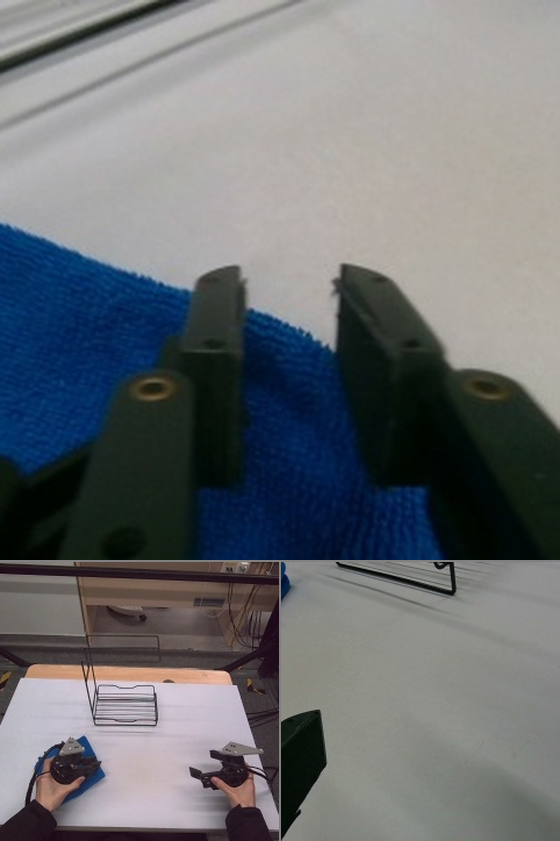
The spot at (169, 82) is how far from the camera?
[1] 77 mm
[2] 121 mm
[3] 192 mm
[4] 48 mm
3
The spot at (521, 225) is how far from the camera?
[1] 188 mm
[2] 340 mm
1
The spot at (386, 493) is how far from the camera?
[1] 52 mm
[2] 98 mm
2
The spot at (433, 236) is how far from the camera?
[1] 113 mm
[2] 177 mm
2
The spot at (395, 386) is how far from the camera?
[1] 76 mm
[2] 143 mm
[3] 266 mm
1
